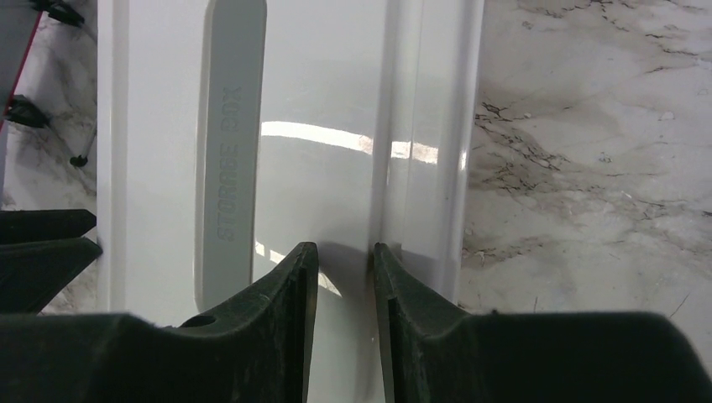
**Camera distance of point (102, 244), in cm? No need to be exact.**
21 cm

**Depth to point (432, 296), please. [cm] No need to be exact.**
9 cm

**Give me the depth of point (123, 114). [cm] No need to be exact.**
20 cm

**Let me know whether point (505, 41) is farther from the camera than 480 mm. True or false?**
False

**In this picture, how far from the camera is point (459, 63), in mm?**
128 mm

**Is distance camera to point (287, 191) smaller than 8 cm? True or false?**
False

